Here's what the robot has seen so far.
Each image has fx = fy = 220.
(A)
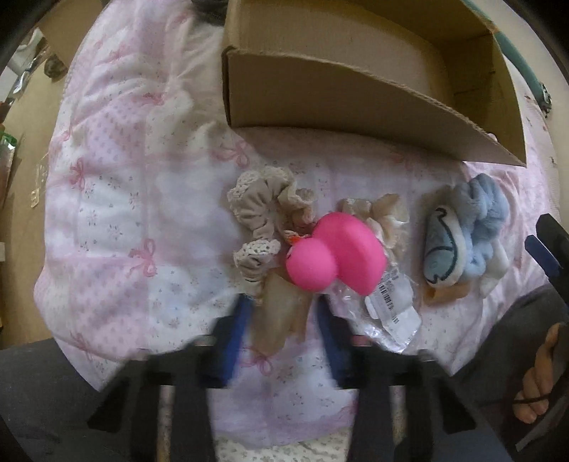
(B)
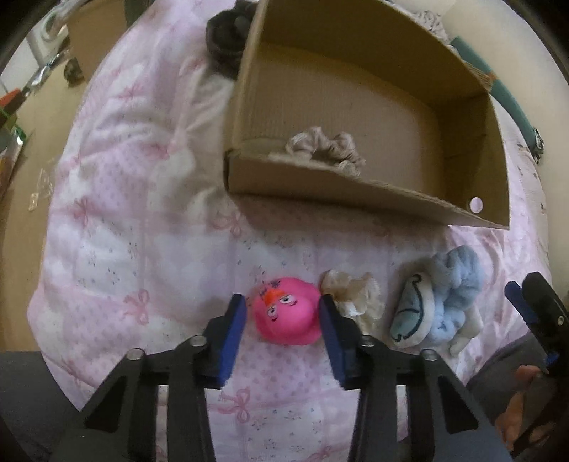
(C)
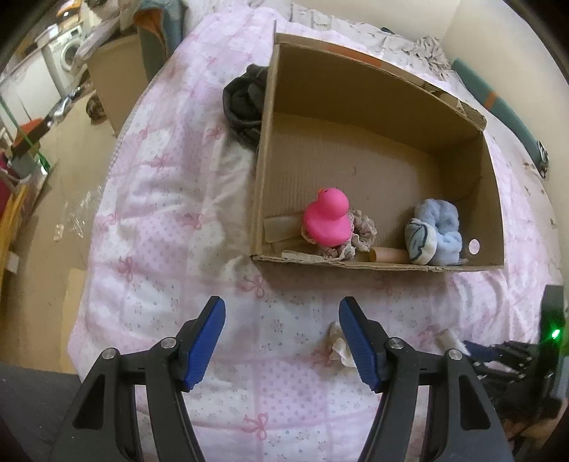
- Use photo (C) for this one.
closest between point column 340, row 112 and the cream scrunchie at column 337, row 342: cream scrunchie at column 337, row 342
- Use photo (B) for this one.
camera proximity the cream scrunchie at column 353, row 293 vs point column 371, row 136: cream scrunchie at column 353, row 293
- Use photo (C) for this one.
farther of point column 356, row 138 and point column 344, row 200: point column 356, row 138
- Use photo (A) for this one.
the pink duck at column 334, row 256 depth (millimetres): 104
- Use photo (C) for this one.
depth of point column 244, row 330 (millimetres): 170
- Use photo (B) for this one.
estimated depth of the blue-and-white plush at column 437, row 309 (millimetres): 147
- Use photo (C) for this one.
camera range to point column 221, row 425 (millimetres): 124
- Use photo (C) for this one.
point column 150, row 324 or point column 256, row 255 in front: point column 256, row 255
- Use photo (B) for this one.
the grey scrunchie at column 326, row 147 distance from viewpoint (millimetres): 156
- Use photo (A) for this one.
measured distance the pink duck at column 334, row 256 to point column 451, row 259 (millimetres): 101
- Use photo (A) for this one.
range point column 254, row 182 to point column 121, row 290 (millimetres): 106
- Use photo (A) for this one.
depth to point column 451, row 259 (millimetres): 125
